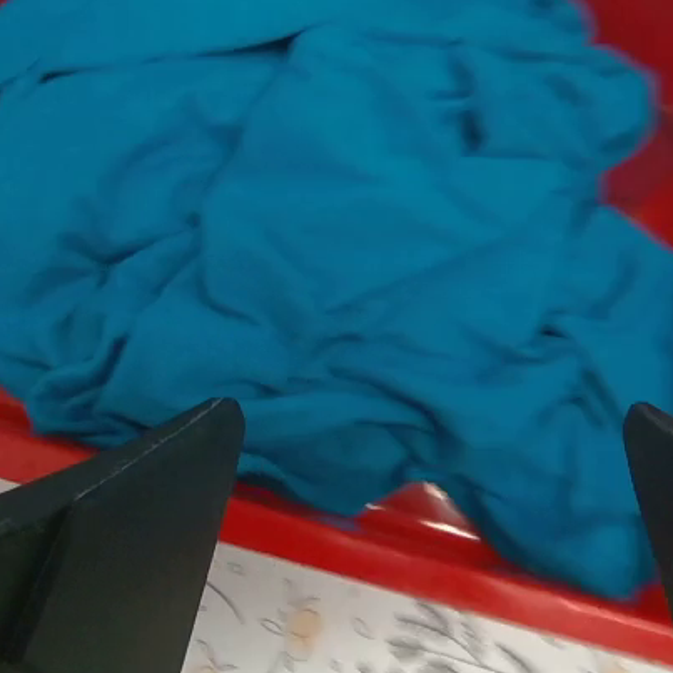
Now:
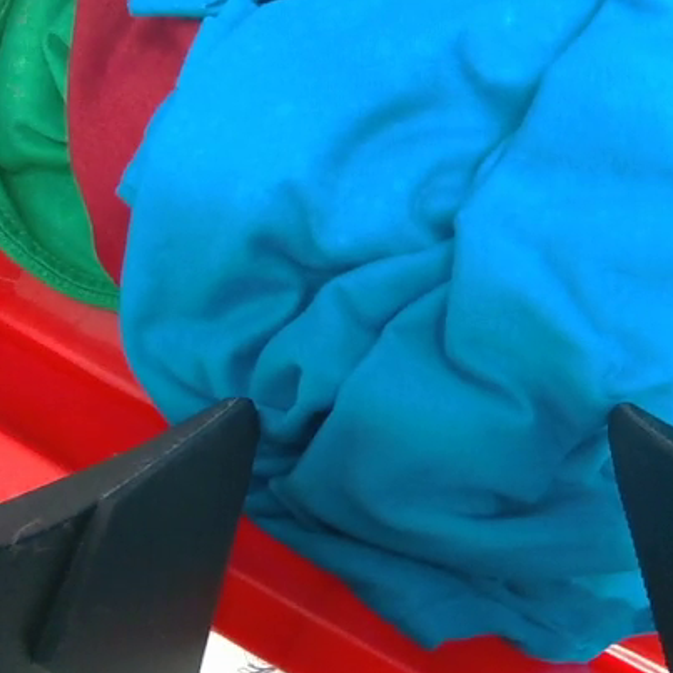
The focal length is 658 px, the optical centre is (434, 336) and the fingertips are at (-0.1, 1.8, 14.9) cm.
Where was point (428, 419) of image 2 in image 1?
[199, 340]
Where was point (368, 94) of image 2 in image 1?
[129, 137]
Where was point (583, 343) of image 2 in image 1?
[296, 281]
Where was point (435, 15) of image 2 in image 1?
[169, 84]
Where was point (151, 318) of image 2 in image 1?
out of view
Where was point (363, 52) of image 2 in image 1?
[123, 110]
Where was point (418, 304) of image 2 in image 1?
[184, 270]
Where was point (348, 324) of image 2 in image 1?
[136, 289]
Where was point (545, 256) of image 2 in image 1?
[263, 229]
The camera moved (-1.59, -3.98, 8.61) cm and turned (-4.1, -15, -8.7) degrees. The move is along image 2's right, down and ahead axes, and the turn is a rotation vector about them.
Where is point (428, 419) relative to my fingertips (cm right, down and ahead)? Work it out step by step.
Same point in image 1: (199, 340)
Lens distortion: small
Corrected for the turn = (199, 340) rotated by (4.1, 15, 8.7) degrees = (385, 273)
Shift in y = 273 − 419 = -146 px
Pixels from centre = 273 − 336 = -63 px
Depth = (focal length × move down − pixels from centre × move ahead) ÷ shift = (658 × (-3.98) − (-63) × 8.61) ÷ (-146) = (-2618.84 − (-542.43)) ÷ (-146) = -2076.41 ÷ (-146) = 14.2 cm
Right of the camera = (x − centre x) × depth ÷ focal length = (428 − 434) × 14.2 ÷ 658 = -0.1 cm
Down from the camera = (y − centre y) × depth ÷ focal length = (419 − 336) × 14.2 ÷ 658 = 1.8 cm
Offset = (right, down, depth) − fingertips = (-0.1, 1.8, 14.2) − (-0.1, 1.8, 14.9) = (0.0, 0.0, -0.7) cm
Between the fingers? yes
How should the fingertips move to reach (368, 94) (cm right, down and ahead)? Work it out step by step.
Same point in image 1: (129, 137)
Lens distortion: small
Corrected for the turn = (129, 137) rotated by (4.1, 15, 8.7) degrees = (348, 72)
Shift in y = 72 − 94 = -22 px
Pixels from centre = 72 − 336 = -264 px
Depth = (focal length × move down − pixels from centre × move ahead) ÷ shift = (658 × (-3.98) − (-264) × 8.61) ÷ (-22) = (-2618.84 − (-2273.04)) ÷ (-22) = -345.8 ÷ (-22) = 15.7 cm
Right of the camera = (x − centre x) × depth ÷ focal length = (368 − 434) × 15.7 ÷ 658 = -1.6 cm
Down from the camera = (y − centre y) × depth ÷ focal length = (94 − 336) × 15.7 ÷ 658 = -5.8 cm
Offset = (right, down, depth) − fingertips = (-1.6, -5.8, 15.7) − (-0.1, 1.8, 14.9) = (-1.5, -7.6, 0.8) cm
Between the fingers? no
